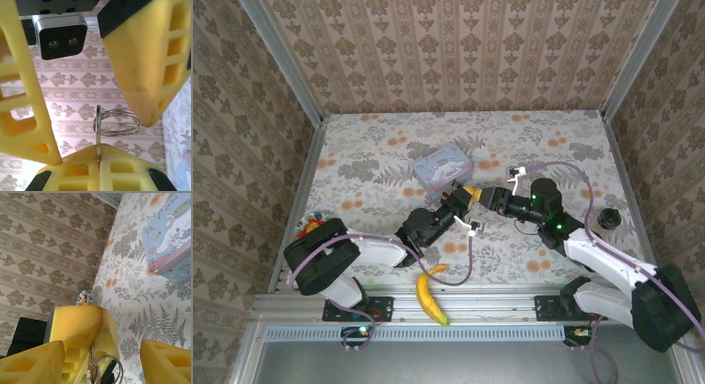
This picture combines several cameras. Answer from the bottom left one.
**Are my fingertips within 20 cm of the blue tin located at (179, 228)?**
No

